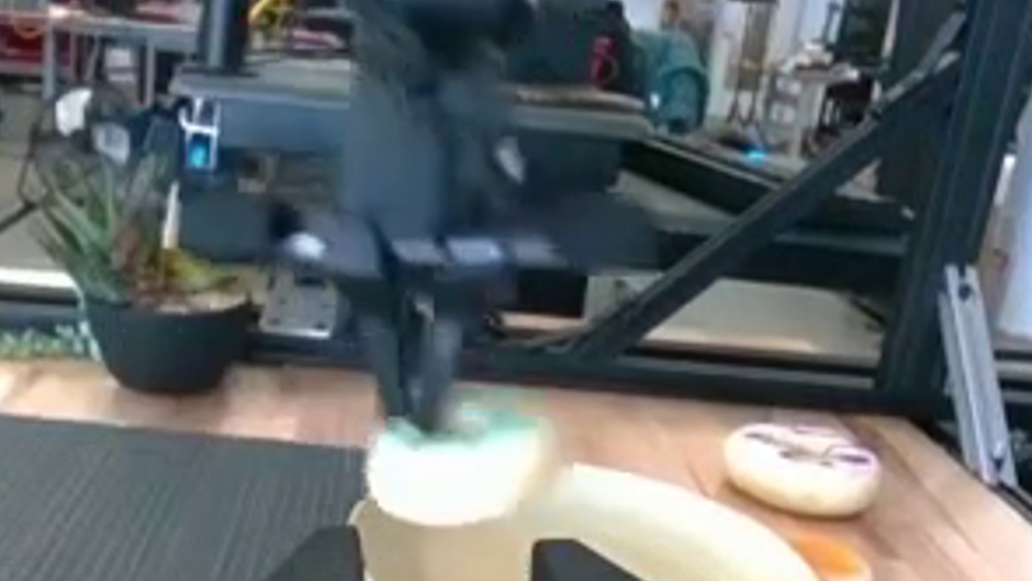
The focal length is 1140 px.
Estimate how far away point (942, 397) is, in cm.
70.8
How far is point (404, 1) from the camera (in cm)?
35.6
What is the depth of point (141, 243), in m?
0.625
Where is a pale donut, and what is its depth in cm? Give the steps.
Pixel: (795, 463)
Edges: (725, 470), (879, 470)
Apparent size = 879 - 725 = 154 px
Physical size: about 7.3 cm
Distance from the camera = focal length * physical size / apparent size = 1140 * 7.3 / 154 = 54.0 cm
